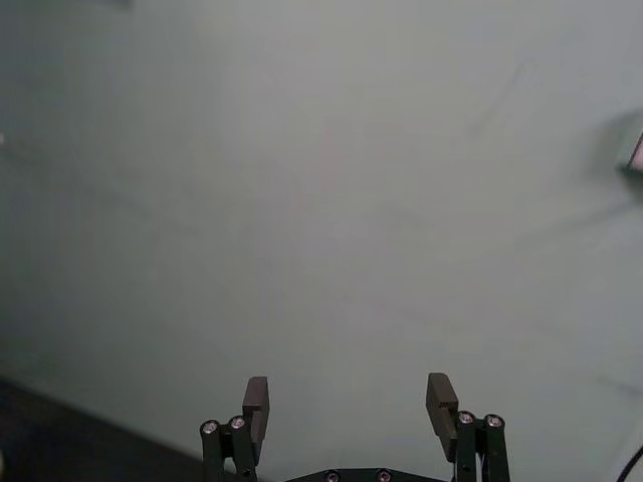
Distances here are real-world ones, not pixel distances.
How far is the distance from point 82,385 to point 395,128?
712 mm

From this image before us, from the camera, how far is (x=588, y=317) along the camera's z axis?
0.601 metres

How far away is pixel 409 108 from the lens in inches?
23.28

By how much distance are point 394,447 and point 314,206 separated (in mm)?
432

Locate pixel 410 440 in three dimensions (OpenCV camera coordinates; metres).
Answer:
(0.152, 0.337, 0.667)

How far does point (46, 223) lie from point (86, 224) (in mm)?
75

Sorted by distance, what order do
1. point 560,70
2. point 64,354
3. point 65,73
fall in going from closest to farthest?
point 560,70
point 65,73
point 64,354

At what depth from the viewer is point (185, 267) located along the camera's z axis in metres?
0.668

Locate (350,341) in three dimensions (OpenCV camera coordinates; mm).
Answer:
(49, 166, 655)

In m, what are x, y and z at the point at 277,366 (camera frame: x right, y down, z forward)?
(-0.073, 0.212, 0.675)

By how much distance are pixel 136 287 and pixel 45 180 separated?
0.239 metres

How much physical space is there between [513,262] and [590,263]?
0.359 feet

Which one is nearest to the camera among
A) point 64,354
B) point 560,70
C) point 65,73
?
point 560,70

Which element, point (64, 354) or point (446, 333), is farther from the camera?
point (64, 354)

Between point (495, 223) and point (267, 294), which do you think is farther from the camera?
point (267, 294)

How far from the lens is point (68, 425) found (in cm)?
37.1

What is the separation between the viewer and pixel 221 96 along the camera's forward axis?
62.0 centimetres

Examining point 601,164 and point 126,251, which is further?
point 126,251

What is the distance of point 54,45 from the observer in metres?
0.636

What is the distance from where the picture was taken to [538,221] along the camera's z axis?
59.1 centimetres

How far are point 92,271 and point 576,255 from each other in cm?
78.8

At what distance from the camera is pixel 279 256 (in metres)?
0.648

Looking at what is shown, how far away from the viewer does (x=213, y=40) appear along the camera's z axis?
0.608 m
